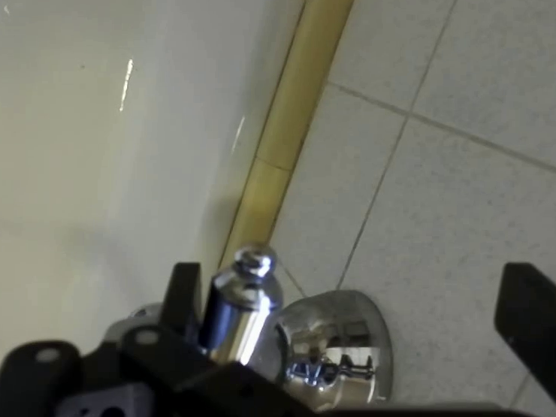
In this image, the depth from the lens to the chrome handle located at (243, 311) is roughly fourteen centimetres.
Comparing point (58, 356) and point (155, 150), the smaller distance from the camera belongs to point (58, 356).
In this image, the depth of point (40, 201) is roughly forty-seven centimetres.
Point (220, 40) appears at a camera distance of thirty-seven centimetres.
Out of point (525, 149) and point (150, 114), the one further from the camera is point (150, 114).
